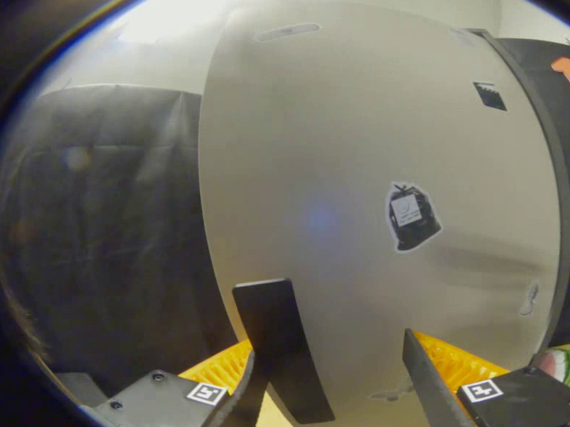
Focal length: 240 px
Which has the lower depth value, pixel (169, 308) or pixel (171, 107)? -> pixel (169, 308)
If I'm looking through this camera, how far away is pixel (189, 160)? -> about 90.6 cm
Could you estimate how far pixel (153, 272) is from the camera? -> about 70.4 cm
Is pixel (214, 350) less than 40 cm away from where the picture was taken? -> no
